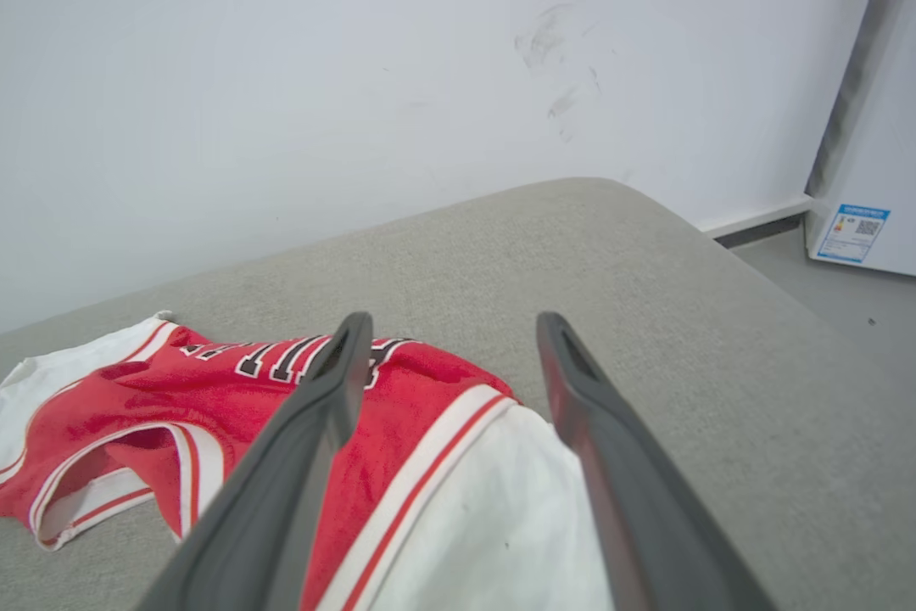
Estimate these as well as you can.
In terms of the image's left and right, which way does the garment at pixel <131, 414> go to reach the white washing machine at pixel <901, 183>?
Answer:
Right
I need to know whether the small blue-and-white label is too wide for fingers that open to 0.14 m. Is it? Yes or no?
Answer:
No
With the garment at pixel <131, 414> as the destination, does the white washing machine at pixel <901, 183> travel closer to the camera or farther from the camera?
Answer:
Closer
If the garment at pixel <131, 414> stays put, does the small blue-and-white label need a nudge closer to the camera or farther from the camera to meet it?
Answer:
Closer
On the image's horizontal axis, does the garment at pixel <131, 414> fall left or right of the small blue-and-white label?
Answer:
Left
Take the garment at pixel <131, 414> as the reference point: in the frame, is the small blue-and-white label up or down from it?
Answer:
Up
